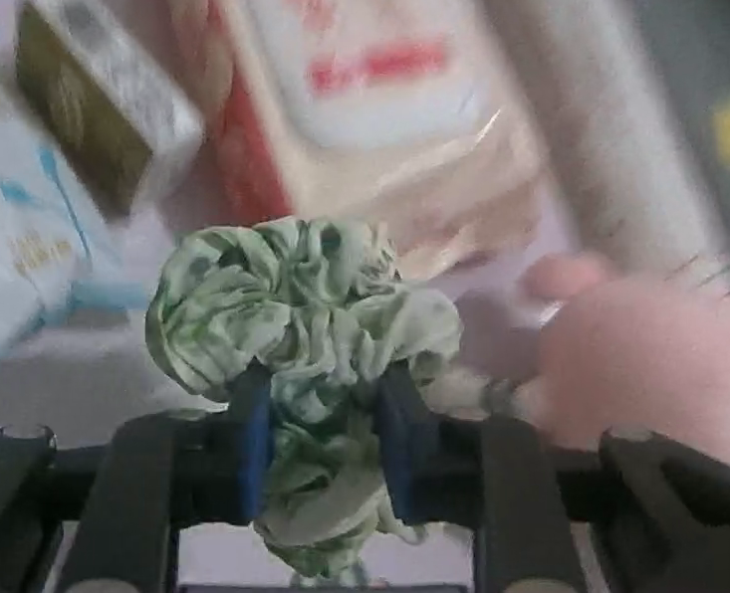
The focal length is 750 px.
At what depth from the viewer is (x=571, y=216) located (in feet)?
1.11

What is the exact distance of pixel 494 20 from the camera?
1.139 feet

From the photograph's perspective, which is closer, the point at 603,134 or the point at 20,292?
the point at 20,292

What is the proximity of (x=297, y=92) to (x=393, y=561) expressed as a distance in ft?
0.57

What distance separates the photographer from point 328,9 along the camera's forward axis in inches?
10.16

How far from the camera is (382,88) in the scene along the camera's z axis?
0.26m

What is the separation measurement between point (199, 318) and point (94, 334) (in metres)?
0.12

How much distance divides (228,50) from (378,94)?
0.185 feet

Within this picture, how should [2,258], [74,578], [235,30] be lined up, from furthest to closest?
[235,30]
[2,258]
[74,578]

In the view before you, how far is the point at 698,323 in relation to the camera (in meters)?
0.25

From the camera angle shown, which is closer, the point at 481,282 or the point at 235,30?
the point at 235,30

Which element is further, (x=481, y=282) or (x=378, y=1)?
(x=481, y=282)

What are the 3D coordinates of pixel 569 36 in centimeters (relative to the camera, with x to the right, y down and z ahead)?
(9.9, -12.2, 33.1)

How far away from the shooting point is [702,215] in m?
0.34

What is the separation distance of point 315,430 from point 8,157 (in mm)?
129

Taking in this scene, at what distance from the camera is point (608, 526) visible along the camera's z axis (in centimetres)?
9.0

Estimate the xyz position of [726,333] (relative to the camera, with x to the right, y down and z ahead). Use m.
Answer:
(0.132, 0.017, 0.251)

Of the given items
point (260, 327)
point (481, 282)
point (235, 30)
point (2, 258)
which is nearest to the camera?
point (260, 327)

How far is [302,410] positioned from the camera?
0.14 metres

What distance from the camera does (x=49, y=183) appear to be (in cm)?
20.4

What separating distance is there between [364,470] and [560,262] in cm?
17.0

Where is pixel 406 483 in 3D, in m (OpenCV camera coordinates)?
(0.006, 0.025, 0.099)

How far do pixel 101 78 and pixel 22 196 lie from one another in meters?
0.04
